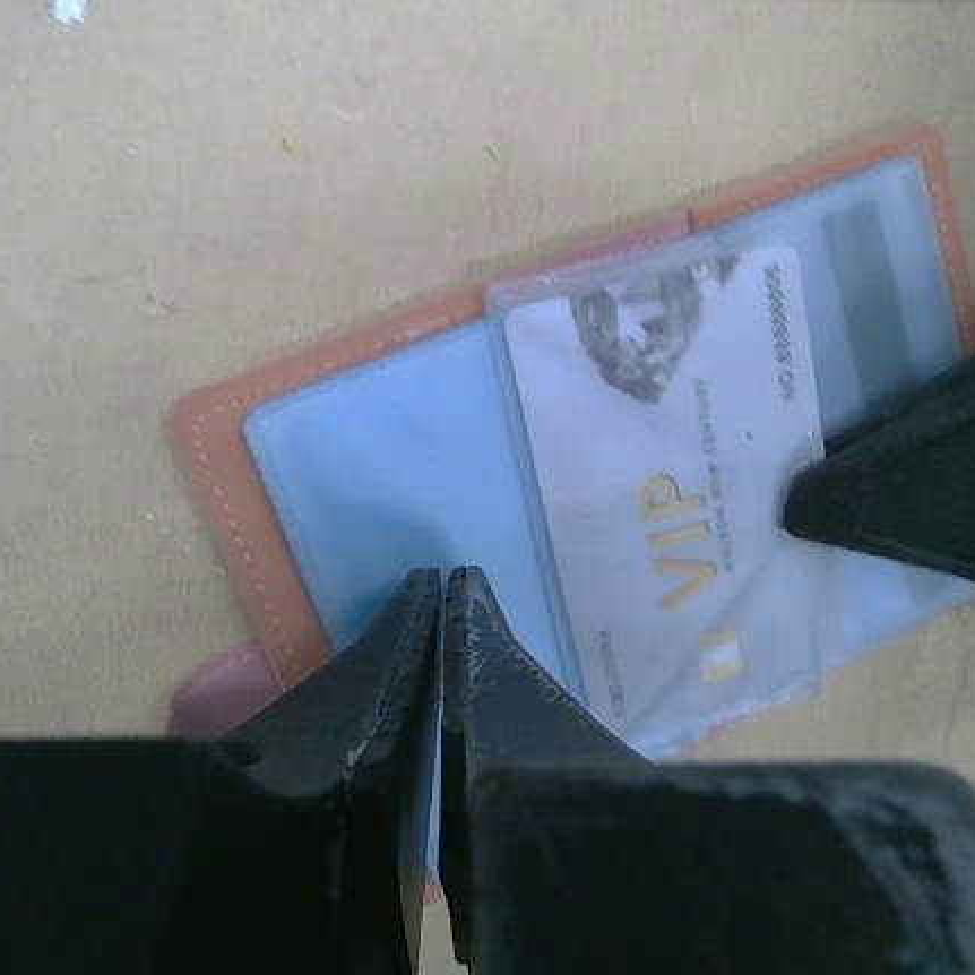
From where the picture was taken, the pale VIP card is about 169 millimetres away.
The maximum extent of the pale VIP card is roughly 96 millimetres.
